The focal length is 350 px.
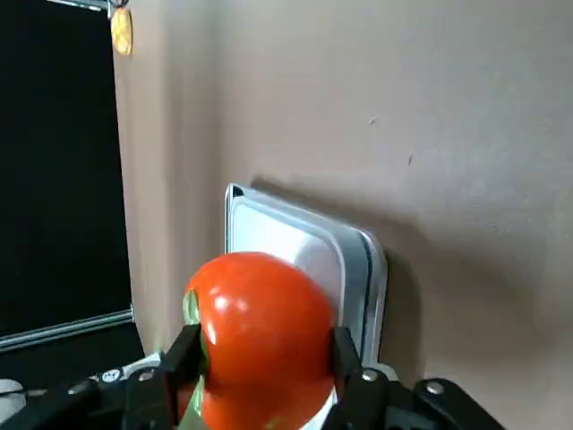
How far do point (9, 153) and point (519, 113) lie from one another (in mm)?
1252

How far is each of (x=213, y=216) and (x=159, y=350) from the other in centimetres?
63.8

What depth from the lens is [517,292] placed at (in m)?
0.134

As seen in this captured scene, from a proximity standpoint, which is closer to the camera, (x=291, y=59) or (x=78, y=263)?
(x=291, y=59)

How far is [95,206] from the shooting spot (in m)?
1.146

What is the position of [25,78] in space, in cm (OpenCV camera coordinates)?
(-73.5, -38.7, 96.5)

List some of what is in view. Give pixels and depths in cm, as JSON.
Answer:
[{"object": "tomato", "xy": [267, 335], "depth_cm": 12.9}]

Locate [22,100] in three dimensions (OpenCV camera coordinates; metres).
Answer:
(-0.751, -0.328, 0.976)

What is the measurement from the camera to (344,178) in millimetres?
213

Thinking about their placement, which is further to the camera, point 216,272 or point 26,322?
point 26,322

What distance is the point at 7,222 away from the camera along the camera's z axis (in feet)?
3.416

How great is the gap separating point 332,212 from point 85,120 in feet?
3.624

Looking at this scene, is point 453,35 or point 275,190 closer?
point 453,35

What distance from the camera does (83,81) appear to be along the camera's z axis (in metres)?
1.035

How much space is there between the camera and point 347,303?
16.5cm

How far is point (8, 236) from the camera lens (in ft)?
3.457

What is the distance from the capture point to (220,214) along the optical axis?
40.2cm

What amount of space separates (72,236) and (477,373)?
4.167 feet
